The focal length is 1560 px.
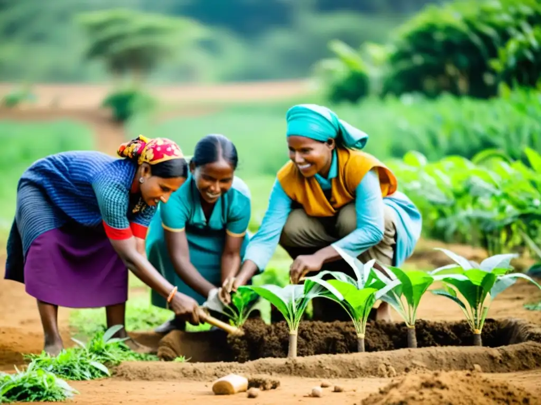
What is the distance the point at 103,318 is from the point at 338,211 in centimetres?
216

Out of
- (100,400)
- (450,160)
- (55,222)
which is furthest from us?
(450,160)

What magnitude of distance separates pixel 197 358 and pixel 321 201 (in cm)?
103

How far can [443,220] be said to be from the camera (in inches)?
478

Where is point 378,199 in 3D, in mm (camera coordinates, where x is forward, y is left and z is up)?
(7789, -540, 17)

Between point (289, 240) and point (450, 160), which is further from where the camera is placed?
point (450, 160)

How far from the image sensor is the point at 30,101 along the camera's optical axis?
1121 inches

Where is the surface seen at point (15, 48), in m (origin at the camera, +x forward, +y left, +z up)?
(29.97, 4.90, 2.97)

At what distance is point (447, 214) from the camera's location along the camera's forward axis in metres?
12.4

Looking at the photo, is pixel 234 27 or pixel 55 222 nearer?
pixel 55 222

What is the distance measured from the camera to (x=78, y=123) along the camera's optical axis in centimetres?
2816

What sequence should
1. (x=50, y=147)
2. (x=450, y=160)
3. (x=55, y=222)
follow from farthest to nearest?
(x=50, y=147), (x=450, y=160), (x=55, y=222)

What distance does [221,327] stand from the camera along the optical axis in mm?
7344

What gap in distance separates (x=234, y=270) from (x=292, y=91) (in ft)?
75.9

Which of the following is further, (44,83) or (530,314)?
(44,83)

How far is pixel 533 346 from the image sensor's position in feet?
20.8

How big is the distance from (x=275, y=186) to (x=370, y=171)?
55cm

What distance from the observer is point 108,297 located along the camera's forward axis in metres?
8.05

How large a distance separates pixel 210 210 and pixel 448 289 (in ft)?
5.69

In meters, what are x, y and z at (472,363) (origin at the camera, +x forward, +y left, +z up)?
(6.30, -0.82, -0.65)

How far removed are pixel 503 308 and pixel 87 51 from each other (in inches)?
907

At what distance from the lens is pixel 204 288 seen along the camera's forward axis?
8133 mm

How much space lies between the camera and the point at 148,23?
31.3m
